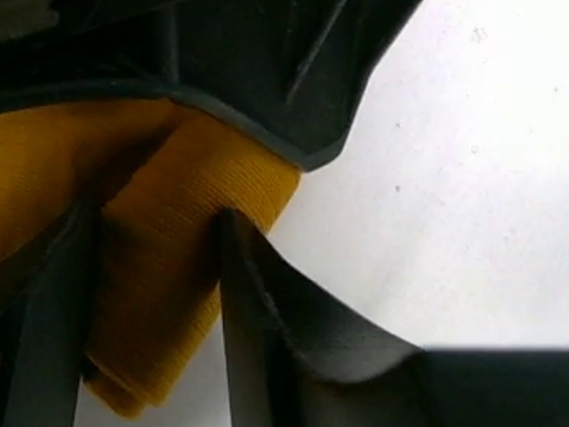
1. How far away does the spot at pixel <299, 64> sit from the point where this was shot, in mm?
about 125 millimetres
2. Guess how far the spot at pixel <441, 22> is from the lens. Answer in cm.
about 21.6 centimetres
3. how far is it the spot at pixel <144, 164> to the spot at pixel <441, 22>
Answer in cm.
about 11.5 centimetres
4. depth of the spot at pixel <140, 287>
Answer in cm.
about 14.1 centimetres
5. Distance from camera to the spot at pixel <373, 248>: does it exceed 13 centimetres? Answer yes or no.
yes
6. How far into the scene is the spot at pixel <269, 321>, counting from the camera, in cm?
about 8.7 centimetres
